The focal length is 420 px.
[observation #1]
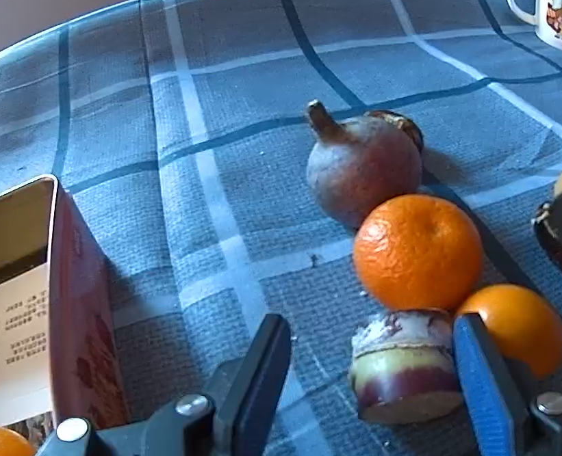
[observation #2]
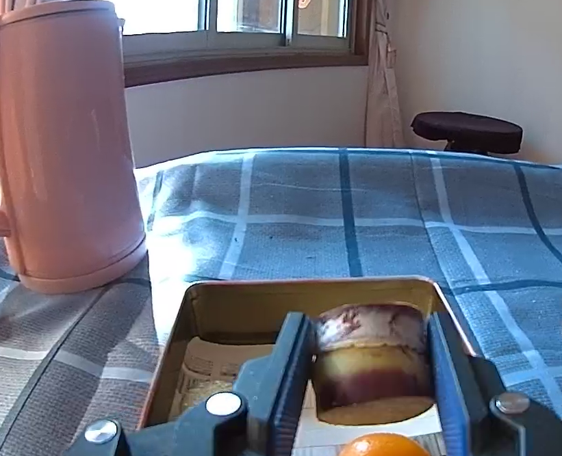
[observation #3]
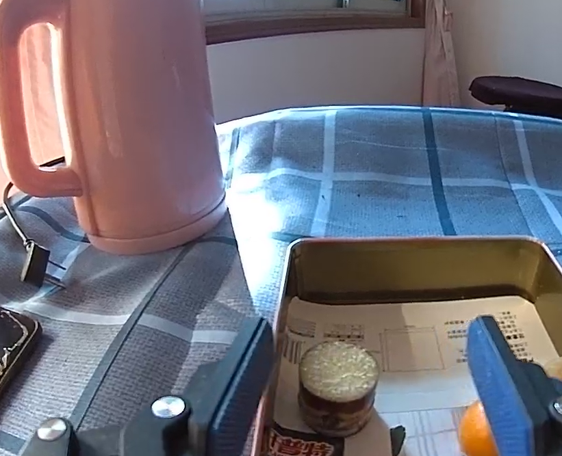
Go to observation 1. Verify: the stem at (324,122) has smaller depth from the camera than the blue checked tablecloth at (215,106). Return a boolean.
true
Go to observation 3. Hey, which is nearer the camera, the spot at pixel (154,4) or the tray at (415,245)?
tray at (415,245)
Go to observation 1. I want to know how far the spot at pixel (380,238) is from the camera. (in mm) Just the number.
140
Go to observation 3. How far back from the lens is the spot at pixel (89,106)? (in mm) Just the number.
280
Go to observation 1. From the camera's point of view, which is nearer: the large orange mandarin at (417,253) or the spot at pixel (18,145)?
large orange mandarin at (417,253)
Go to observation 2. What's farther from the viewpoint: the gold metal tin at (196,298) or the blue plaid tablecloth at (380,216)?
blue plaid tablecloth
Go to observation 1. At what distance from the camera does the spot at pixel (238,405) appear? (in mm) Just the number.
83
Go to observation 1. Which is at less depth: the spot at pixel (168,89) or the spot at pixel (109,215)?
spot at pixel (109,215)
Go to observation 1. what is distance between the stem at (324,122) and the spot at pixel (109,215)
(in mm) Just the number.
128
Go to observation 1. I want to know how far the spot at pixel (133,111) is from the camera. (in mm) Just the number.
290
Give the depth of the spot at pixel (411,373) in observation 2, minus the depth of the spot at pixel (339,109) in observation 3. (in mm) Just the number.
-342
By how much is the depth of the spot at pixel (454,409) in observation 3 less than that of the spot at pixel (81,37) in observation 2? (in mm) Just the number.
100
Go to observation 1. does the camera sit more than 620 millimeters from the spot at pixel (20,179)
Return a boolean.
false
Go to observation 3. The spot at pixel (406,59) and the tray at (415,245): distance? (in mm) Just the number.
2180
